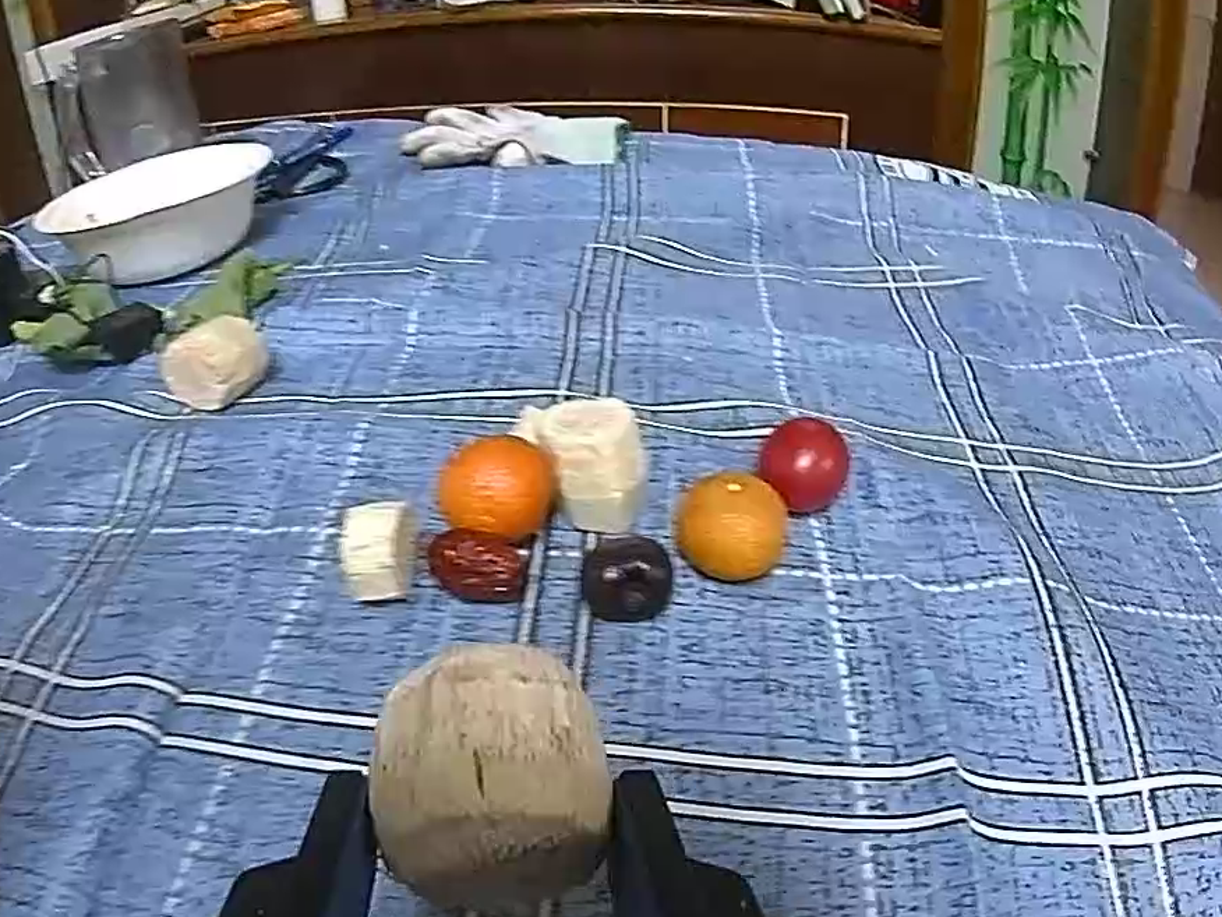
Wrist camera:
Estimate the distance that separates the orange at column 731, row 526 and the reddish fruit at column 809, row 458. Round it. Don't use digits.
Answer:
four centimetres
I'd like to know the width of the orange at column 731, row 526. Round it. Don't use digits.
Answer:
three centimetres
